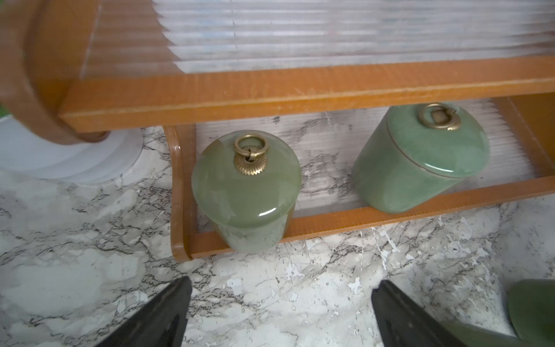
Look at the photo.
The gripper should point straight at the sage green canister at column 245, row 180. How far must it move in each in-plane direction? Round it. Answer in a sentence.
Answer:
Depth aside, aligning with the sage green canister at column 245, row 180 needs a move of 2 cm left and 3 cm up.
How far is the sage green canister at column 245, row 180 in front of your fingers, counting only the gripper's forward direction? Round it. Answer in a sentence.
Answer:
In the pointing direction, the distance still to close between the jaws and the sage green canister at column 245, row 180 is 5 cm.
